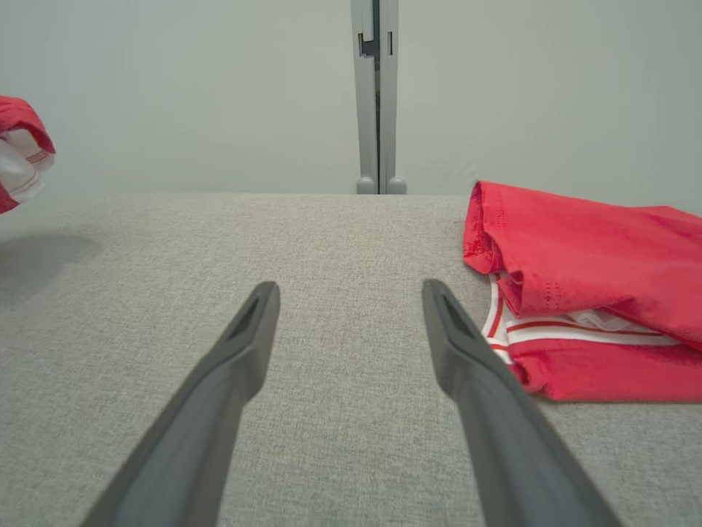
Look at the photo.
the vertical post at pixel (376, 96) z-depth = 69 cm.
closest between the spot at pixel (61, 230) and the spot at pixel (684, 124) = The spot at pixel (61, 230).
the spot at pixel (444, 308) distance from lens = 9 cm.
distance the vertical post at pixel (376, 96) to the spot at pixel (16, 112) = 56 cm.
farther one between the spot at pixel (32, 415) and the spot at pixel (16, 112) = The spot at pixel (16, 112).
